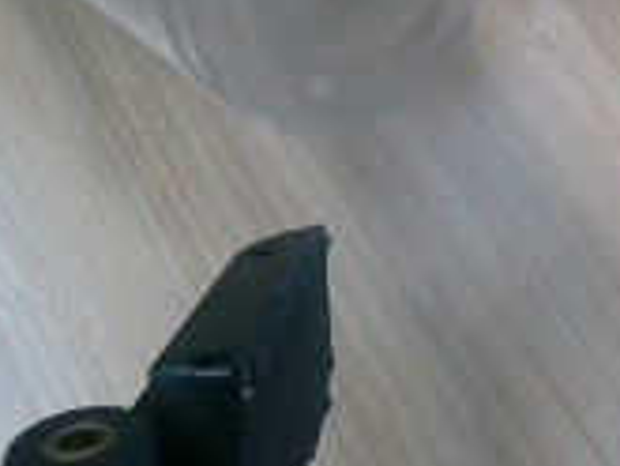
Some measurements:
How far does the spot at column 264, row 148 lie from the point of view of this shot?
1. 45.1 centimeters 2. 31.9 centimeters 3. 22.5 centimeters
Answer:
3
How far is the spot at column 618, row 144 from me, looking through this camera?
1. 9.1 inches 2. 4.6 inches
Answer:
1
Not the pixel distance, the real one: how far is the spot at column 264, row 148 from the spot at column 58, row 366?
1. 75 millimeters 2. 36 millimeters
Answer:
1
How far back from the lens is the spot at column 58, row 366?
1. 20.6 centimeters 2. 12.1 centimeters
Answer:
1
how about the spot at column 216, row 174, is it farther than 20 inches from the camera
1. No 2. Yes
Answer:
1
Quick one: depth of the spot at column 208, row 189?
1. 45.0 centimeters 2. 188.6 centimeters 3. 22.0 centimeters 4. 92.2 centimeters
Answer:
3
